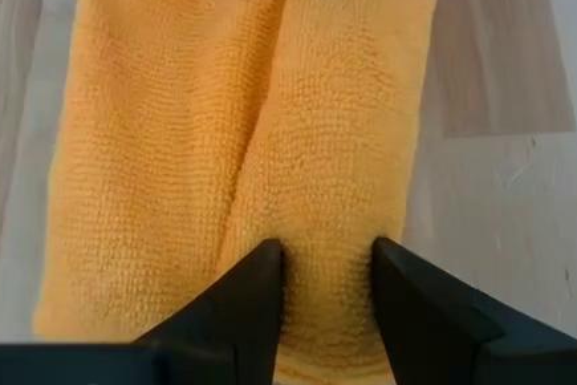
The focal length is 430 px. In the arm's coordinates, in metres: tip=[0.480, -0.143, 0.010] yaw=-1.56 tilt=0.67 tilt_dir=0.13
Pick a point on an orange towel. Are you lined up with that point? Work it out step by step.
Orange towel: pixel (239, 140)
Going straight down, the gripper lands at: (322, 259)
Offset right in the picture ≈ -0.022 m
Offset up in the picture ≈ 0.033 m
Picture right, in the arm's axes = (cos(yaw), sin(yaw)) = (cos(-1.56), sin(-1.56)) = (0.011, -1.000)
Picture up, in the arm's axes = (-sin(yaw), cos(yaw)) = (1.000, 0.011)
Move = offset right × picture right + offset up × picture up = -0.022 × (0.011, -1.000) + 0.033 × (1.000, 0.011) = (0.033, 0.022) m
New position = tip + move = (0.480, -0.143) + (0.033, 0.022) = (0.513, -0.121) m
Length of the move = √(0.033² + 0.022²) = 0.040 m
Lined up (within 0.02 m)? 0.040 ≥ 0.02, so no
